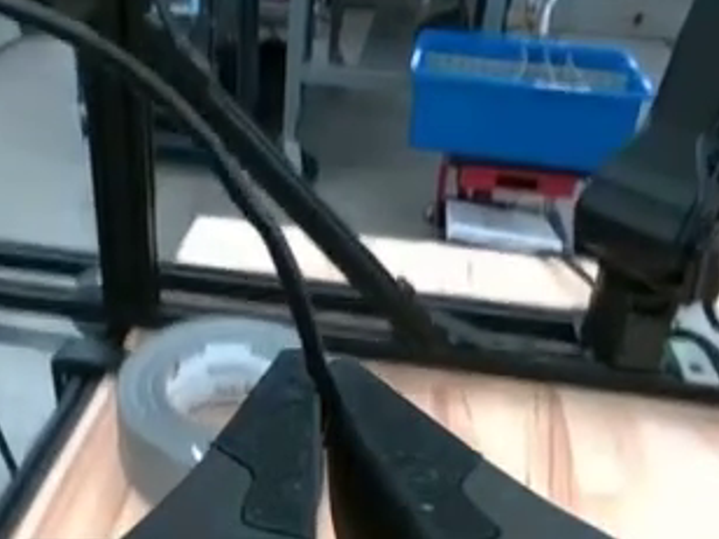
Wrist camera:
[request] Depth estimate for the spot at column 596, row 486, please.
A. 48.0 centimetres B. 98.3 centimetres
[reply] A. 48.0 centimetres
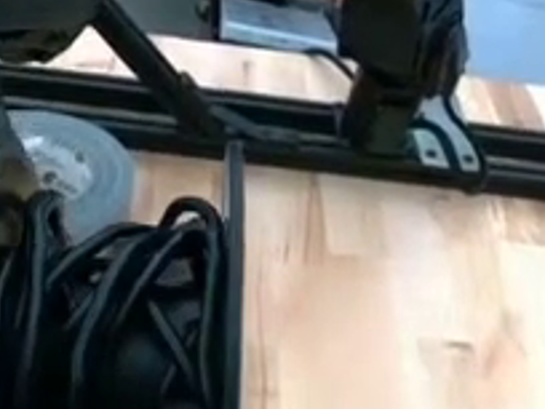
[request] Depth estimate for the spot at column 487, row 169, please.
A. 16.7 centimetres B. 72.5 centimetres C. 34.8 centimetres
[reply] B. 72.5 centimetres
